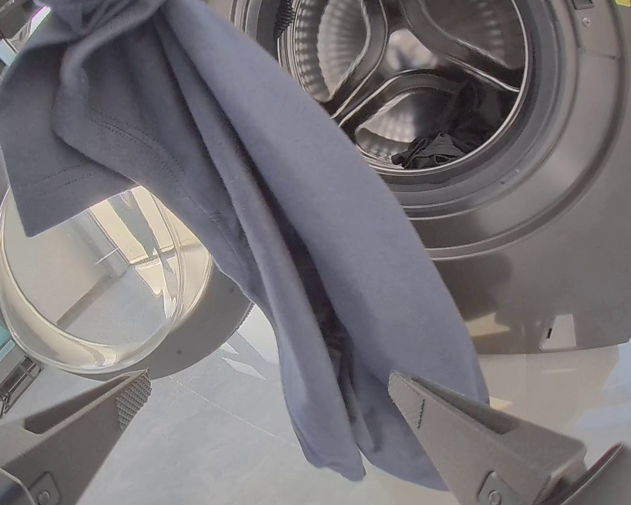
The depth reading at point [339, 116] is 53.7 centimeters.
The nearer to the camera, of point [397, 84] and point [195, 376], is point [397, 84].
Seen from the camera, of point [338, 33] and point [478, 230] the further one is point [338, 33].
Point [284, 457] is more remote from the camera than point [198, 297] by 8.2 centimeters.
